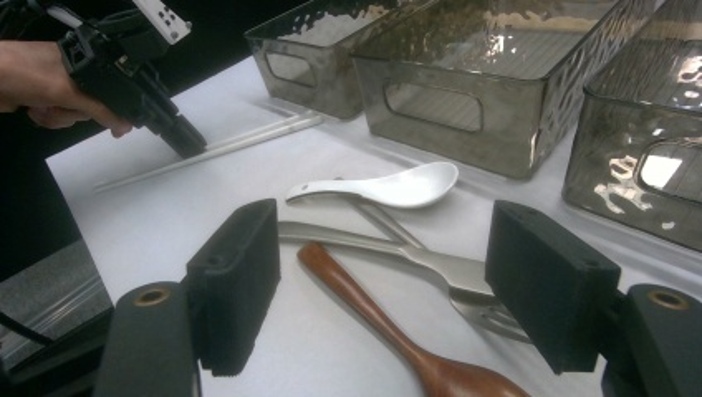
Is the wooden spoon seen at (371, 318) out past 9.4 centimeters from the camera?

yes

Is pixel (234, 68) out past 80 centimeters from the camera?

no

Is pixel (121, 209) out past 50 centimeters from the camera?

no

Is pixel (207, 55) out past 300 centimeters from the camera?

no

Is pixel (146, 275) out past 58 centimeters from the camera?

no

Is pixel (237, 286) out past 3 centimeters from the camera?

yes

